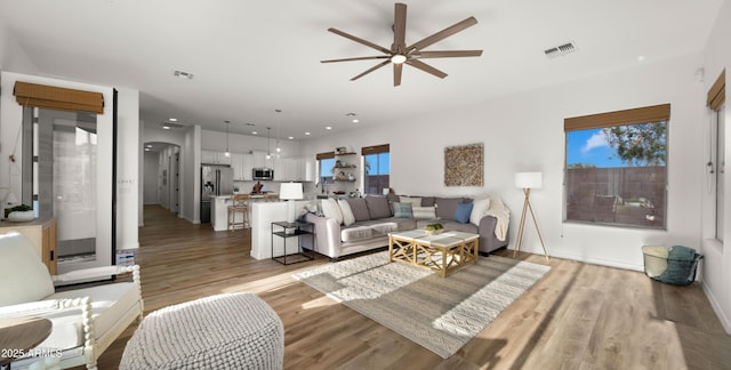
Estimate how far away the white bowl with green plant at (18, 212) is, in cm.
267.2
